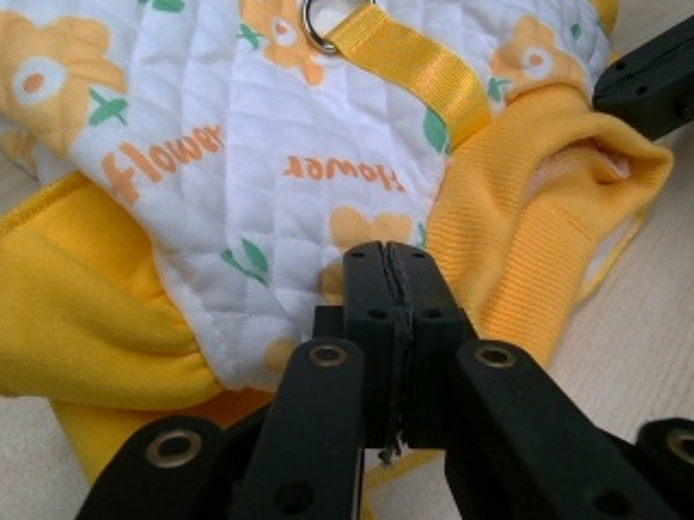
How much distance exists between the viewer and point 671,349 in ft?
0.446

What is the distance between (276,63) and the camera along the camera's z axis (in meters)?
0.110

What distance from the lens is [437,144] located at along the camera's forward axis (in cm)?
10.8

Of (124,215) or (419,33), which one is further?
(419,33)

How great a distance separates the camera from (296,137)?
98 mm

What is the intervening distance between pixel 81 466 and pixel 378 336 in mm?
67

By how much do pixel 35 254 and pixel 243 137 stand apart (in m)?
0.042

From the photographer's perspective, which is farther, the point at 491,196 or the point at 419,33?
the point at 419,33

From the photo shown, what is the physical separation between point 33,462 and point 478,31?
0.152 m

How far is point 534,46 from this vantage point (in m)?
0.132

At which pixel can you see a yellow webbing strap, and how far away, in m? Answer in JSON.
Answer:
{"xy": [421, 68], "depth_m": 0.121}

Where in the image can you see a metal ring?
(319, 27)

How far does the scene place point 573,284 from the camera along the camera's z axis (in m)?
0.121

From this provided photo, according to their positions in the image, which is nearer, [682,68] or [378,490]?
[378,490]

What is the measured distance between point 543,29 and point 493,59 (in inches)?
0.70

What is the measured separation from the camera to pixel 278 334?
8.4 centimetres

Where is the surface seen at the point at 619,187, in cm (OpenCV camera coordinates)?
(8.4, -2.3, 14.6)

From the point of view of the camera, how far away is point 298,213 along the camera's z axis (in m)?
0.091

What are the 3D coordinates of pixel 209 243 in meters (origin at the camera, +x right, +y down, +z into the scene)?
(-0.024, -0.003, 0.081)
